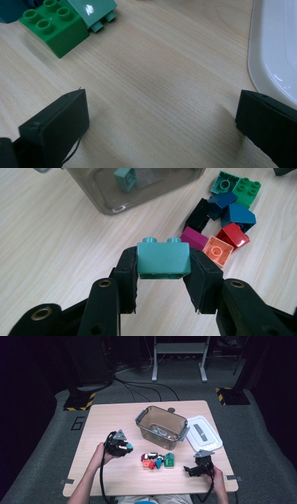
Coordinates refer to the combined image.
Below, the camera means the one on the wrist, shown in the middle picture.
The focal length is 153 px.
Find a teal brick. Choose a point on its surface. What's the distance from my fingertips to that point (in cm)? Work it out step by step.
Where the fingertips would meet: at (161, 262), depth ~ 11.4 cm
Teal brick: at (162, 259), depth ~ 9.5 cm
Ahead = object depth - fingertip depth = 9.5 - 11.4 = -1.9 cm
Right of the fingertips ~ -0.1 cm
Down from the fingertips ~ -0.2 cm
Straight-line distance = sqrt(ahead**2 + right**2 + down**2) = sqrt((-1.9)**2 + (-0.1)**2 + (-0.2)**2) = 1.9 cm
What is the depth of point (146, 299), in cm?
20.1
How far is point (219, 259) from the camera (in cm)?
19.8
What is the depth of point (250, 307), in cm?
5.5
